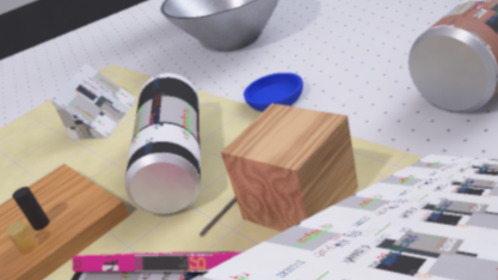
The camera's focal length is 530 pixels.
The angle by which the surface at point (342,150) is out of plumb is 0 deg.
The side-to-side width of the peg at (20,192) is 1.3 cm.
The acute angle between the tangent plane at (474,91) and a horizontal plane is 90 deg.
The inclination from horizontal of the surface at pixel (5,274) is 0 deg.
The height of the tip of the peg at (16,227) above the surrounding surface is 1.9 cm.
